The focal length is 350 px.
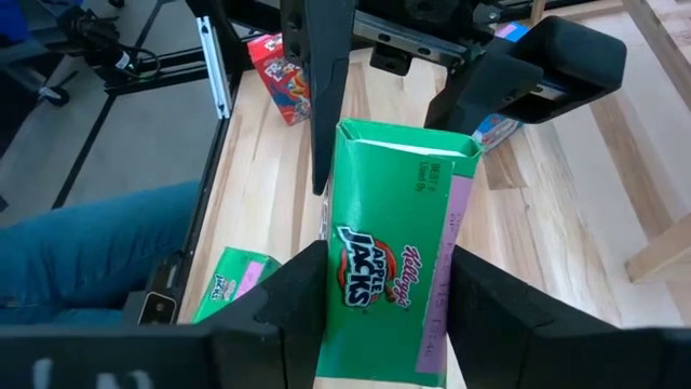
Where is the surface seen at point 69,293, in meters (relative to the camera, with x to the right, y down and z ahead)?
(-0.463, 0.158, 0.574)

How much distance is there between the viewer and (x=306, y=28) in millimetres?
141

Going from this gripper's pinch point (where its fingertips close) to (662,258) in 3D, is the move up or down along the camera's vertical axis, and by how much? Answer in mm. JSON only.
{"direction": "down", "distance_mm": 30}

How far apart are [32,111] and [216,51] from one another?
2710mm

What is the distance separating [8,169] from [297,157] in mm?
2625

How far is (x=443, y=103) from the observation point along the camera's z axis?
0.17 m

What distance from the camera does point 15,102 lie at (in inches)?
87.95

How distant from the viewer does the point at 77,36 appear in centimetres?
57.6

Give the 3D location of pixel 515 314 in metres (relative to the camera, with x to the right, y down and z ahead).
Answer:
(0.030, 0.021, 0.063)

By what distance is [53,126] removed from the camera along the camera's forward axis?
2263 mm

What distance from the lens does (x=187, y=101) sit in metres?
2.06

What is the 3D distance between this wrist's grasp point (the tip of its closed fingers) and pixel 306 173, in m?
0.38

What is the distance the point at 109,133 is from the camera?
81.89 inches

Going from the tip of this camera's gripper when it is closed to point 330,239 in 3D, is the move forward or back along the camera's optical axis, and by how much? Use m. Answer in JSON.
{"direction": "back", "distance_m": 0.021}

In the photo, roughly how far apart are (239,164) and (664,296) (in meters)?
0.51

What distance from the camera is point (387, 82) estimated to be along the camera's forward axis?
532 mm

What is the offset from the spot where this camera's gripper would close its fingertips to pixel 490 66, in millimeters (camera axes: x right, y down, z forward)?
(50, -74, 38)

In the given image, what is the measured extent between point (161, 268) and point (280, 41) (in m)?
0.31

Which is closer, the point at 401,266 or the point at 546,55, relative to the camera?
the point at 401,266

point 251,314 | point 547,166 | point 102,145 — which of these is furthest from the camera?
point 102,145

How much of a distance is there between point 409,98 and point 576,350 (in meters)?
0.49

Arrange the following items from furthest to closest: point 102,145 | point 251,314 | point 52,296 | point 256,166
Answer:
point 102,145, point 52,296, point 256,166, point 251,314

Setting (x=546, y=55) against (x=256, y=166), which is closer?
(x=546, y=55)

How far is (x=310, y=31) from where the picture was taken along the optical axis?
135 mm

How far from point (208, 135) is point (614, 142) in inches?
71.27

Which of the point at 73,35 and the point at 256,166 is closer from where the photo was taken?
the point at 256,166

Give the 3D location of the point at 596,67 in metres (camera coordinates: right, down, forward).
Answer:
(0.107, -0.056, 0.149)
